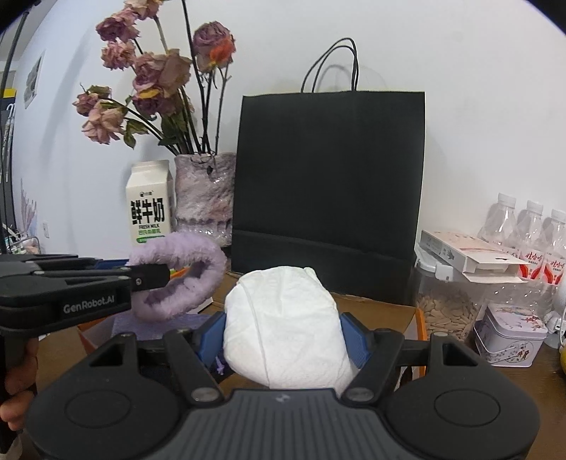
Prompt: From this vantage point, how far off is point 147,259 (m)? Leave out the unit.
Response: 0.178

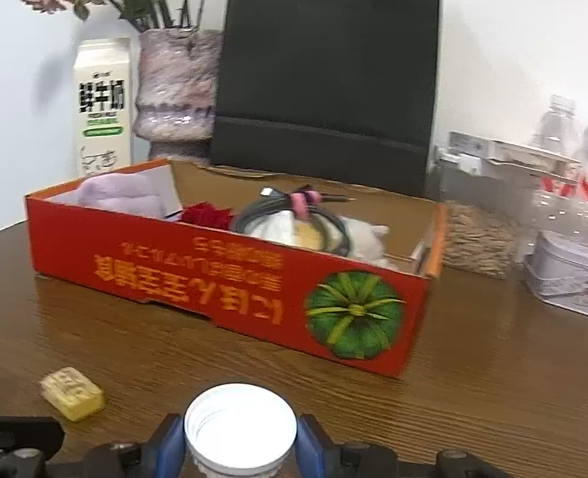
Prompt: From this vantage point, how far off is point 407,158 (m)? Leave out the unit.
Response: 0.449

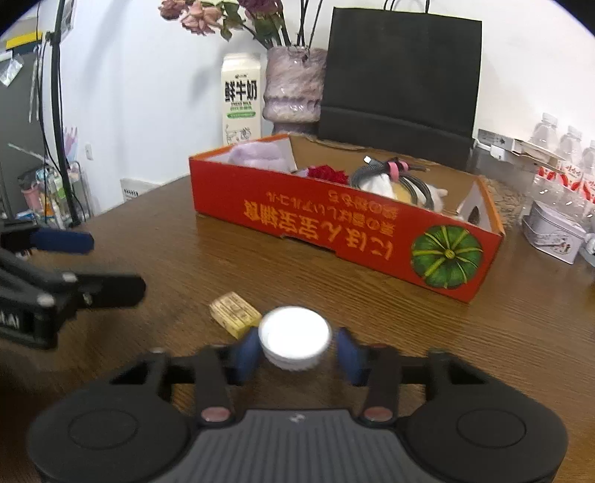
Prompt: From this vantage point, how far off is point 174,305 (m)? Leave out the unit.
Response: 0.192

